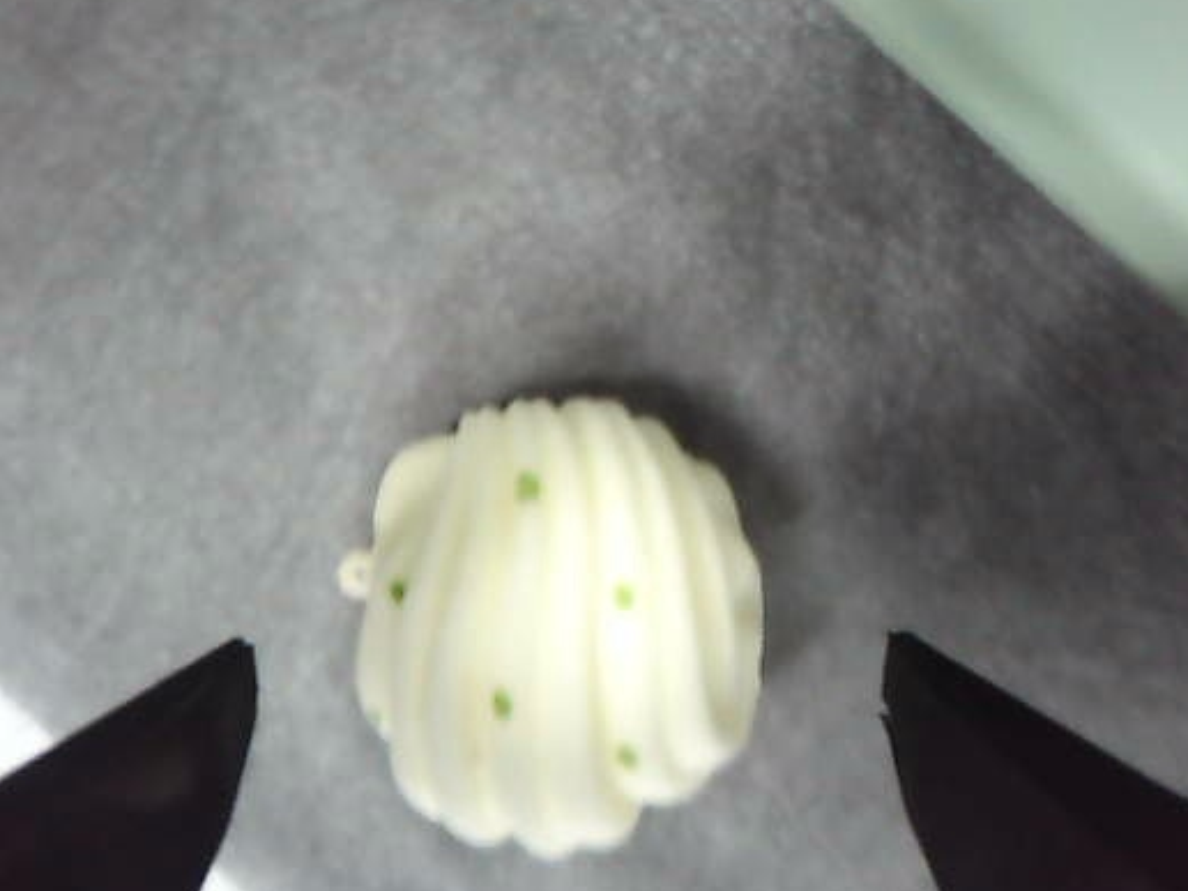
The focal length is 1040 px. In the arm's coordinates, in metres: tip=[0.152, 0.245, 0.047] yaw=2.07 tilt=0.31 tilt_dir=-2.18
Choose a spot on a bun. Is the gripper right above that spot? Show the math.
Bun: at (565, 645)
Spot straight below the gripper: (577, 672)
Error right in the image: about 0.000 m
Error up in the image: about 0.004 m
Image right, in the arm's axes = (cos(yaw), sin(yaw)) = (cos(2.07), sin(2.07)) = (-0.479, 0.878)
Image up, in the arm's axes = (-sin(yaw), cos(yaw)) = (-0.878, -0.479)
Move = error right * image right + error up * image up = 0.000 * (-0.479, 0.878) + 0.004 * (-0.878, -0.479) = (-0.004, -0.002) m
Target = tip + move = (0.152, 0.245) + (-0.004, -0.002) = (0.148, 0.243) m
Distance to move = sqrt((-0.004)^2 + (-0.002)^2) = 0.004 m
Lined up (within 0.02 m)? 0.004 < 0.02, so yes
